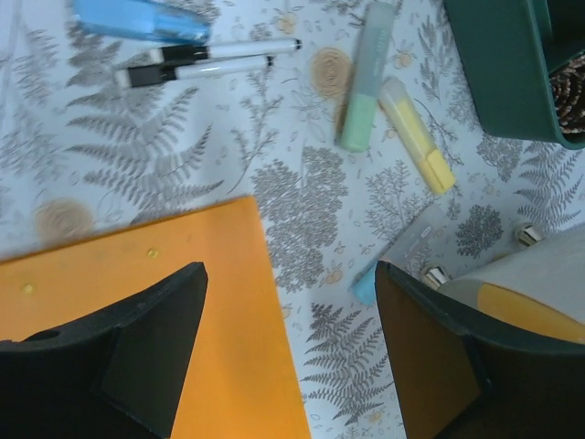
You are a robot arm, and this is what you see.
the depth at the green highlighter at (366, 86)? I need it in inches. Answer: 11.4
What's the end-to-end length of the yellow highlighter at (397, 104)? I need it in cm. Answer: 11.4
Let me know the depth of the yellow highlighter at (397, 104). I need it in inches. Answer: 12.0
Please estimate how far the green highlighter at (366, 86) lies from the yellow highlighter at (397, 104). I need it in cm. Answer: 3.4
